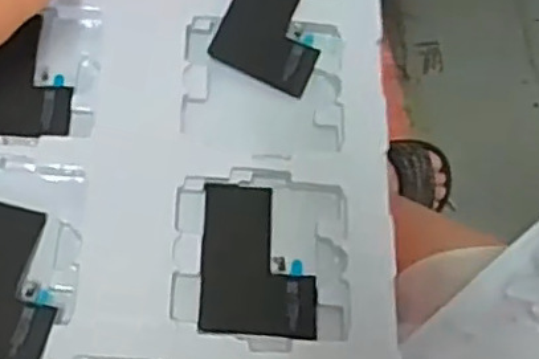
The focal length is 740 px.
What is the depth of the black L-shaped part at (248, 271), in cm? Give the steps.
Opposite edges: (257, 187), (257, 336)
True size ≈ 7.9 cm
Apparent size = 336 − 187 = 149 px
Depth = focal length × true size / apparent size = 740 × 7.9 / 149 = 39.2 cm
